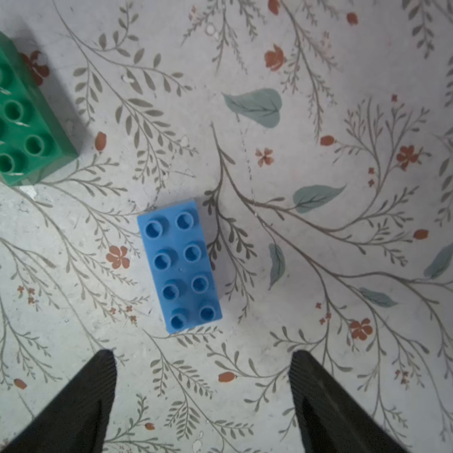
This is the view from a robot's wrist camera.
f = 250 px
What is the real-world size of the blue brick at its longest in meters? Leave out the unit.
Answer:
0.064
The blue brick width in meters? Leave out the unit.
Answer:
0.031
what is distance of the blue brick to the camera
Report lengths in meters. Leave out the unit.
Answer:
0.135
